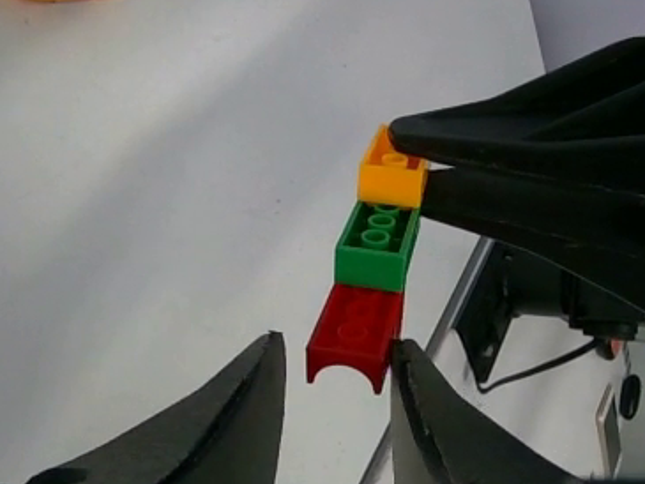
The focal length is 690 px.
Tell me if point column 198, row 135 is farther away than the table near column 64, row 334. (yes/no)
yes
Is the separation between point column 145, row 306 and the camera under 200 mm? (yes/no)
no
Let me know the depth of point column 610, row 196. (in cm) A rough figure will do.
16 cm
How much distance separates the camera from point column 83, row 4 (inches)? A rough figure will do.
11 in
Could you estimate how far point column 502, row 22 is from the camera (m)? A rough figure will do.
0.64 m
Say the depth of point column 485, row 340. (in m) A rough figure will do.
0.59 m
